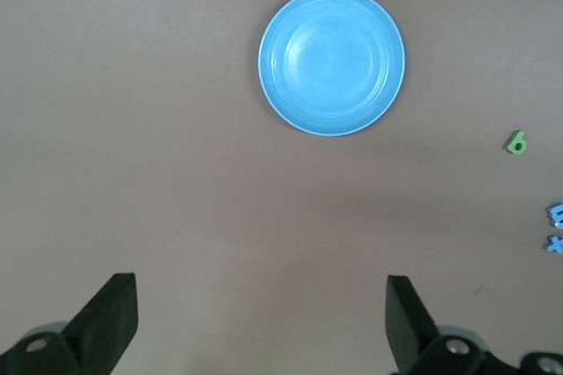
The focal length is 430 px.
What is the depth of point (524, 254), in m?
0.646
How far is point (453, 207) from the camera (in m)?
0.635
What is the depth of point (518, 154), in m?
0.621
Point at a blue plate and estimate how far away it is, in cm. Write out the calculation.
Pixel: (331, 63)
Opposite edges: (259, 61), (403, 61)
Apparent size = 403 - 259 = 144 px
Real size ≈ 19.8 cm
Depth = focal length × real size / apparent size = 430 × 19.8 / 144 = 59.1 cm
